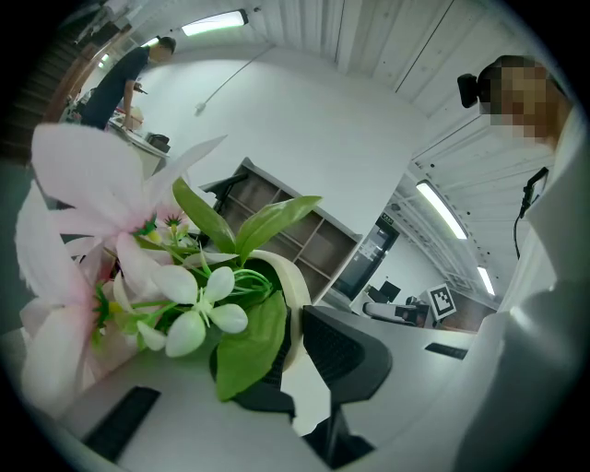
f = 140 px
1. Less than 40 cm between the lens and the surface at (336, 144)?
no
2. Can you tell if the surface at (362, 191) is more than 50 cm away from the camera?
yes
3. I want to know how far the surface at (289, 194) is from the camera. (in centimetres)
80.3
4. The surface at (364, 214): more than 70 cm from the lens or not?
yes
